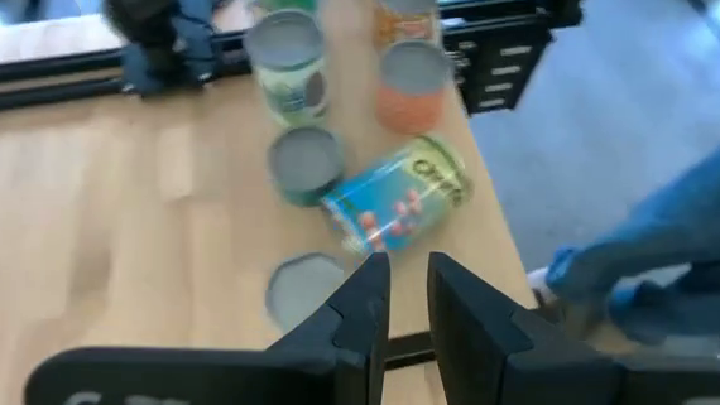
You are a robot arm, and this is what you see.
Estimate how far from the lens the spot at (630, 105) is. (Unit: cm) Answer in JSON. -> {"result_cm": 149.4}
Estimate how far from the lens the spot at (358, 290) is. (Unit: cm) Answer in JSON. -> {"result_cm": 8.0}
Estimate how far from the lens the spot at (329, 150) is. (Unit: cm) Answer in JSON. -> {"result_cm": 34.8}
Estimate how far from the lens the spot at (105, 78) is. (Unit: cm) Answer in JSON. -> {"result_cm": 61.0}
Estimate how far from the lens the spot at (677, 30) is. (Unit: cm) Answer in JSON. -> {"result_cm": 168.6}
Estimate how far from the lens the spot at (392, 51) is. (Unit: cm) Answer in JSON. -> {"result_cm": 36.0}
